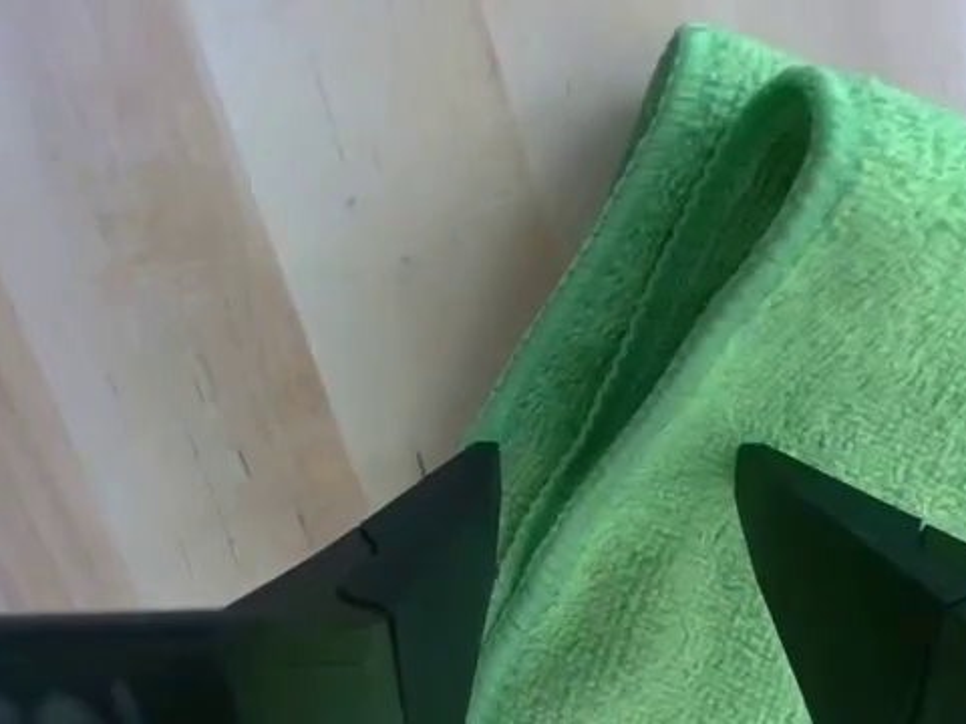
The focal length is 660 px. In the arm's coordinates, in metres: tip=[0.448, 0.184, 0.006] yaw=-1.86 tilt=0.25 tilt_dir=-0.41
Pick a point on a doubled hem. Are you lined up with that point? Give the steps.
Doubled hem: pixel (717, 262)
Spot straight below the gripper: (638, 472)
Offset right in the picture ≈ 0.012 m
Offset up in the picture ≈ 0.035 m
Picture right, in the arm's axes = (cos(yaw), sin(yaw)) = (cos(-1.86), sin(-1.86)) = (-0.285, -0.958)
Picture up, in the arm's axes = (-sin(yaw), cos(yaw)) = (0.958, -0.285)
Move = offset right × picture right + offset up × picture up = 0.012 × (-0.285, -0.958) + 0.035 × (0.958, -0.285) = (0.030, -0.021) m
New position = tip + move = (0.448, 0.184) + (0.030, -0.021) = (0.478, 0.163) m
Length of the move = √(0.030² + (-0.021)²) = 0.037 m
Lined up (within 0.02 m)? 0.037 ≥ 0.02, so no
